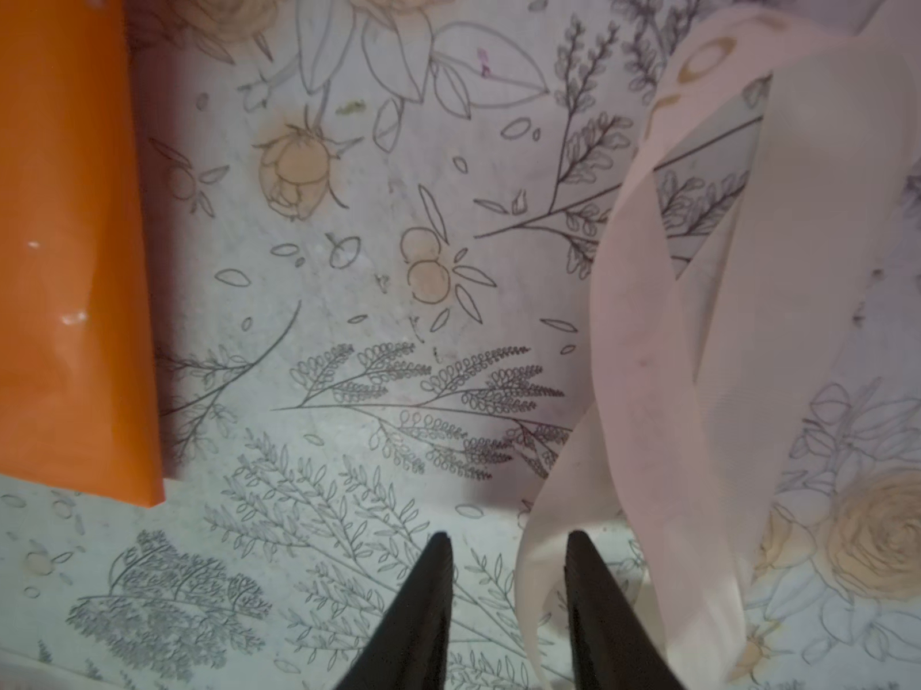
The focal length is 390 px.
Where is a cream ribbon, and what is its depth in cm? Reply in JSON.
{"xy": [828, 116], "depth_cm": 7.9}
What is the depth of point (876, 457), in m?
0.097
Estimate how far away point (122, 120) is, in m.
0.076
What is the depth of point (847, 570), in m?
0.105
